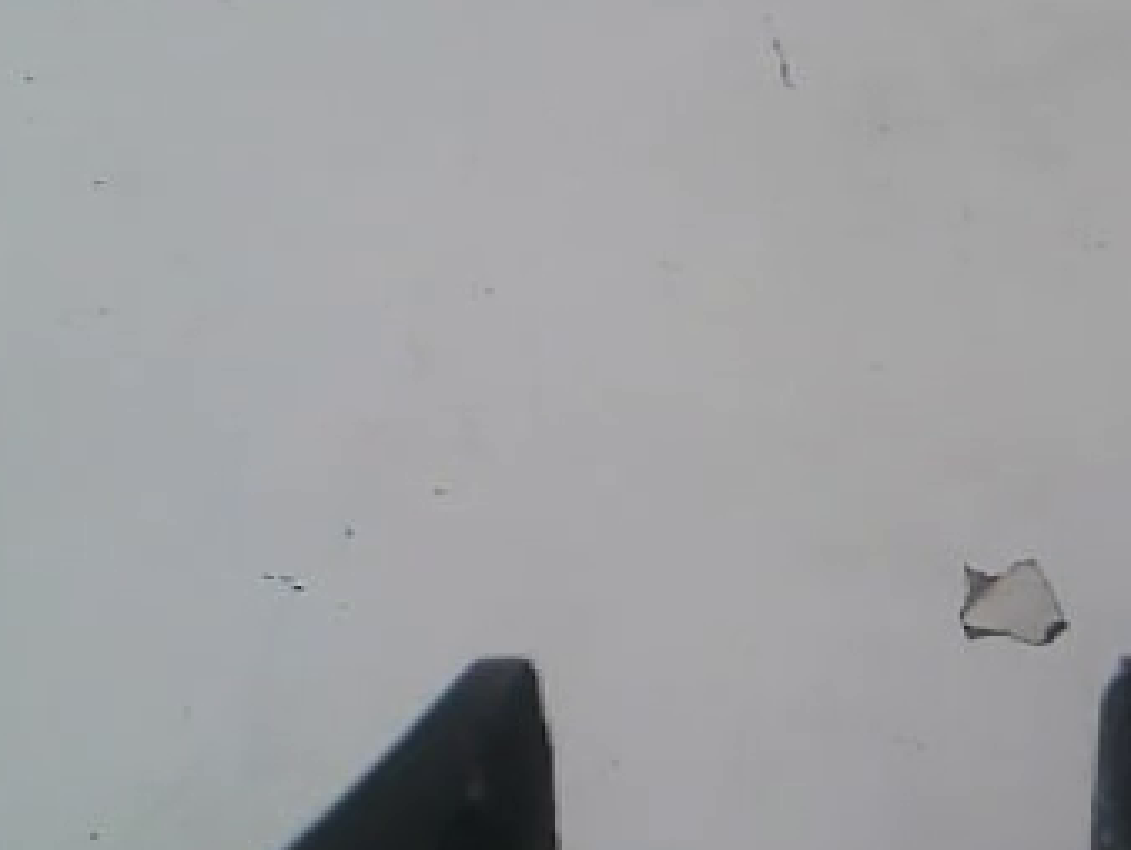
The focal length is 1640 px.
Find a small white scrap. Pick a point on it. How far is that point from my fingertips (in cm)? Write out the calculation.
Where the fingertips would meet: at (826, 776), depth: about 12.0 cm
Small white scrap: at (1012, 597), depth: about 34.1 cm
Ahead = object depth - fingertip depth = 34.1 - 12.0 = 22.1 cm
Right of the fingertips: about 4.2 cm
Down from the fingertips: about 2.2 cm
Total distance = sqrt(ahead^2 + right^2 + down^2) = sqrt(22.1^2 + 4.2^2 + 2.2^2) = 22.6 cm
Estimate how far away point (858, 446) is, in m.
0.376
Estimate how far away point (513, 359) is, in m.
0.396
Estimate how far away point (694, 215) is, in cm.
44.6
